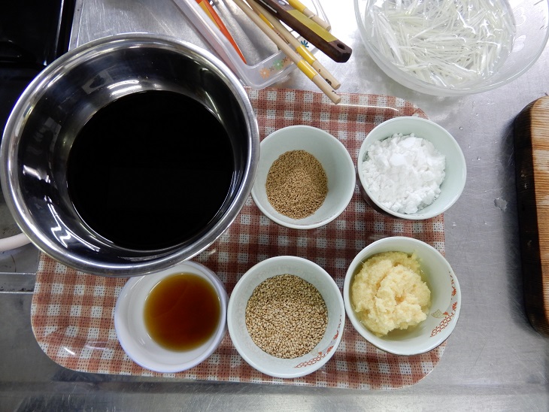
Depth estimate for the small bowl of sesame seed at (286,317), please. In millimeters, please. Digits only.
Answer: 426
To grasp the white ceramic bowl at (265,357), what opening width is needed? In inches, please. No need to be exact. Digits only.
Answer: 4
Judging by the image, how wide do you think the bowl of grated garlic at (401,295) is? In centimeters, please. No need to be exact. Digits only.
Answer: 11
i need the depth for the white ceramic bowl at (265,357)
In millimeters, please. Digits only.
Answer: 406
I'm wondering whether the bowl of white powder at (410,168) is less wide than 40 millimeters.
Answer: nope
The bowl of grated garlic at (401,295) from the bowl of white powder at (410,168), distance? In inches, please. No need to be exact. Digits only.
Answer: 5
